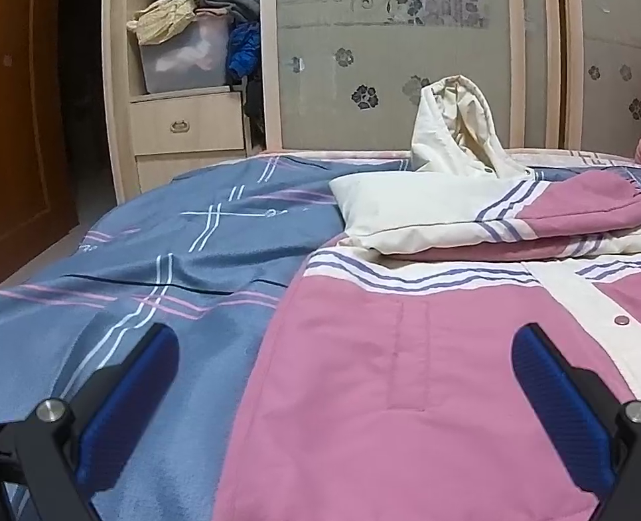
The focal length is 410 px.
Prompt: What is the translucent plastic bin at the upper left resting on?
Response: the top of a drawer unit

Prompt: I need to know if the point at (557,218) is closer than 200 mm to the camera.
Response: no

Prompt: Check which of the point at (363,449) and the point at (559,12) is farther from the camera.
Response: the point at (559,12)

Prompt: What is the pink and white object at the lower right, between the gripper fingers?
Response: a jacket

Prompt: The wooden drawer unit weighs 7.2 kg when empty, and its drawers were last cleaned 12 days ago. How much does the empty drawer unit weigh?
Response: 7.2 kg

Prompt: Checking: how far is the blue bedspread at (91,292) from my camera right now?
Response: ~389 mm

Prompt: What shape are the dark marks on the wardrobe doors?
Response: paw prints or flowers

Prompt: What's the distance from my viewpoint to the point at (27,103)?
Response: ~1586 mm

